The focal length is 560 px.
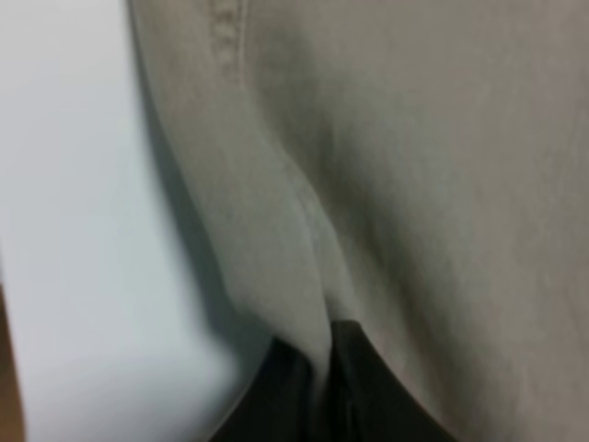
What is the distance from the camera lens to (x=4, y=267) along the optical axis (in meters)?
0.122

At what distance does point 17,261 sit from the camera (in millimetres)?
122

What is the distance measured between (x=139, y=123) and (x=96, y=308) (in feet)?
0.139

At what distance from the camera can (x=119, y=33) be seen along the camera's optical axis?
11.9cm

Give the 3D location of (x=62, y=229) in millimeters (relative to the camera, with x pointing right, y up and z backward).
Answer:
(-51, -2, -122)

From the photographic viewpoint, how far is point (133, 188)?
0.406ft

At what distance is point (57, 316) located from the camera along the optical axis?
12.5cm

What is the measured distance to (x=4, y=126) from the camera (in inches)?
4.61

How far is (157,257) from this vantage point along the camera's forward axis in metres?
0.126

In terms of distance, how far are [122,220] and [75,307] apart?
0.072 ft

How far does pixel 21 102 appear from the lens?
118mm

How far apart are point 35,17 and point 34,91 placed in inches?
0.58

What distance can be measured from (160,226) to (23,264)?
0.098 feet

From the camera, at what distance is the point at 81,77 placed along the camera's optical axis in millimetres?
119

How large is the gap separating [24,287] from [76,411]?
3.1cm

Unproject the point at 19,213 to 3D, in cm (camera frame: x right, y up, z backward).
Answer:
(-5.9, 0.2, -12.0)

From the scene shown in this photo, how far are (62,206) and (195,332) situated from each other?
41mm

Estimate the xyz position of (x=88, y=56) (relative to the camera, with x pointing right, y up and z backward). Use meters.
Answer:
(-0.044, 0.035, -0.119)
